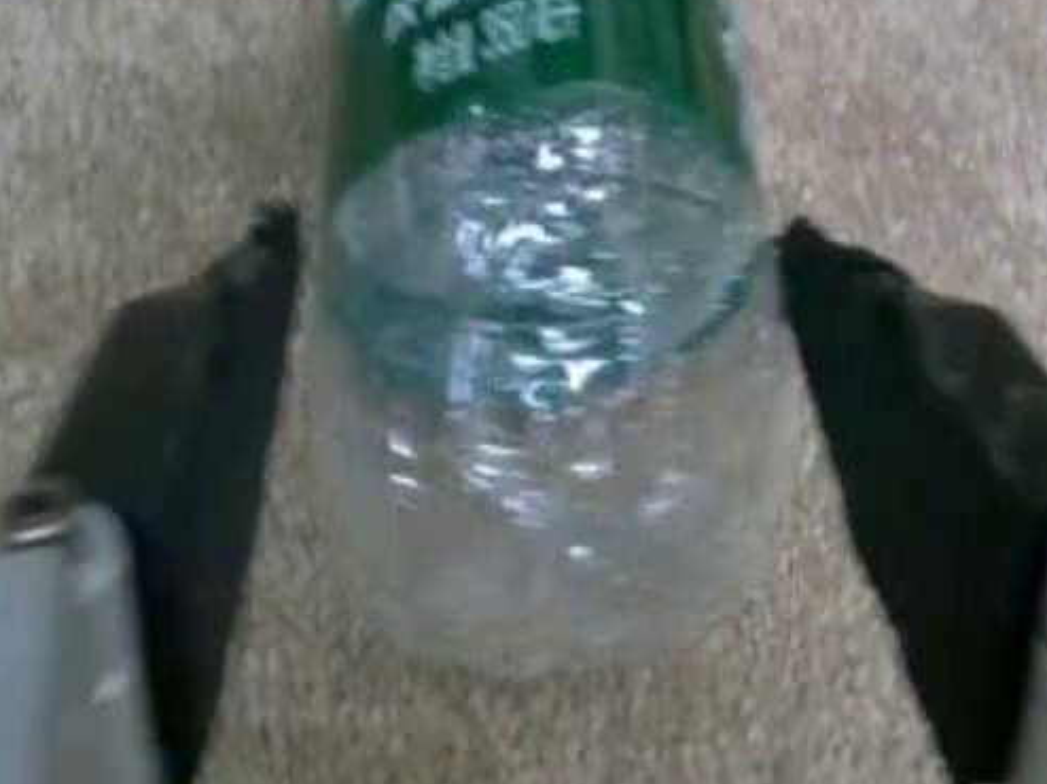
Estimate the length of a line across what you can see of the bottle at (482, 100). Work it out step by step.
True size ≈ 4.8 cm
Edge pixels: (335, 115), (738, 76)
Apparent size = √((738 - 335)² + (115 - 76)²) = 405 px
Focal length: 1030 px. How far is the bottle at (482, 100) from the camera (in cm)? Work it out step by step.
Depth = focal length · true size / apparent size = 1030 · 4.8 / 405 = 12.2 cm
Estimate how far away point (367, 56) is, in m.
0.118
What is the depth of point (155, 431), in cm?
8.8
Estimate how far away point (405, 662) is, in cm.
15.0
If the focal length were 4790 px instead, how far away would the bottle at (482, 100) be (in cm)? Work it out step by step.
Depth = focal length · true size / apparent size = 4790 · 4.8 / 405 = 56.8 cm
